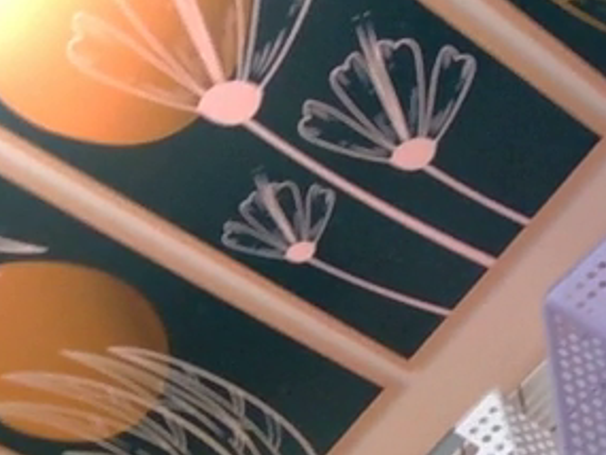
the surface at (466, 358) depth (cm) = 88
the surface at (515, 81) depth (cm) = 74
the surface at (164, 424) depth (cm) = 94
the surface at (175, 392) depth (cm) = 92
